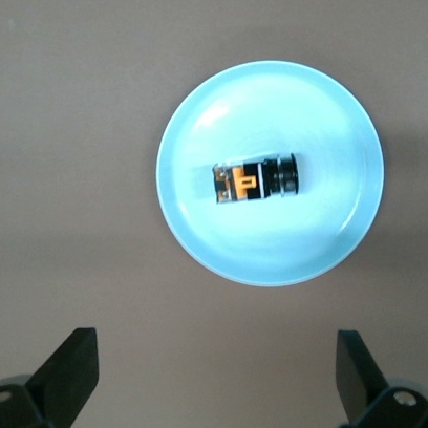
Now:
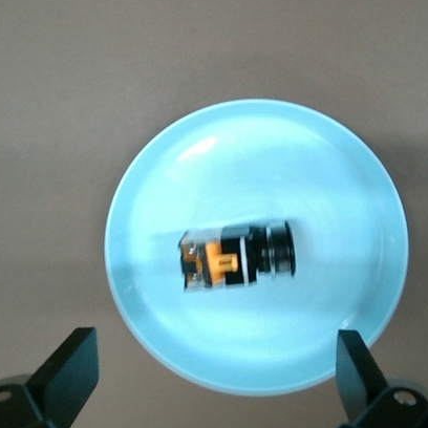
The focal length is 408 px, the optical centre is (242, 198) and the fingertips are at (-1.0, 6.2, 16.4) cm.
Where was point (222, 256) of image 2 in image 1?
[245, 177]
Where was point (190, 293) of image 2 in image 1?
[221, 204]
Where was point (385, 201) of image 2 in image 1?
[367, 140]
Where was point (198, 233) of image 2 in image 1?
[226, 163]
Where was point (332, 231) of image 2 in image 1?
[327, 163]
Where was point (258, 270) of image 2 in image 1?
[271, 189]
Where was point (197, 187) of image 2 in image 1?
[225, 129]
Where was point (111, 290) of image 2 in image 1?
[162, 208]
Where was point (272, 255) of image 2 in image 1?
[281, 178]
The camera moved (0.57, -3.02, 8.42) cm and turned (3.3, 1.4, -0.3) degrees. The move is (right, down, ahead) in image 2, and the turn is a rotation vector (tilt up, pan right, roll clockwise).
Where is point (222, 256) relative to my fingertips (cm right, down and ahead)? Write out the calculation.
In image 1: (245, 177)
Lens distortion: small
With the camera's turn undone = (245, 177) rotated by (-3.3, -1.4, 0.3) degrees = (235, 201)
Disparity in y = 201 - 256 = -55 px
Pixels from centre = 201 - 198 = 3 px
Depth = (focal length * move down - pixels from centre * move ahead) / disparity = (408 * (-3.02) - 3 * 8.42) / (-55) = (-1232.16 - 25.26) / (-55) = -1257.42 / (-55) = 22.9 cm
Right of the camera = (x - centre x) * depth / focal length = (222 - 242) * 22.9 / 408 = -1.1 cm
Down from the camera = (y - centre y) * depth / focal length = (256 - 198) * 22.9 / 408 = 3.3 cm
Offset = (right, down, depth) - fingertips = (-1.1, 3.3, 22.9) - (-1.0, 6.2, 16.4) = (-0.1, -2.9, 6.5) cm
Would the fingertips close on that exact spot? no
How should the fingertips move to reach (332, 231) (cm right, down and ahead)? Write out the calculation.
In image 1: (327, 163)
Lens distortion: small
With the camera's turn undone = (327, 163) rotated by (-3.3, -1.4, 0.3) degrees = (317, 187)
Disparity in y = 187 - 231 = -44 px
Pixels from centre = 187 - 198 = -11 px
Depth = (focal length * move down - pixels from centre * move ahead) / disparity = (408 * (-3.02) - (-11) * 8.42) / (-44) = (-1232.16 - (-92.62)) / (-44) = -1139.54 / (-44) = 25.9 cm
Right of the camera = (x - centre x) * depth / focal length = (332 - 242) * 25.9 / 408 = 5.7 cm
Down from the camera = (y - centre y) * depth / focal length = (231 - 198) * 25.9 / 408 = 2.1 cm
Offset = (right, down, depth) - fingertips = (5.7, 2.1, 25.9) - (-1.0, 6.2, 16.4) = (6.7, -4.1, 9.5) cm
Would the fingertips close on that exact spot? no
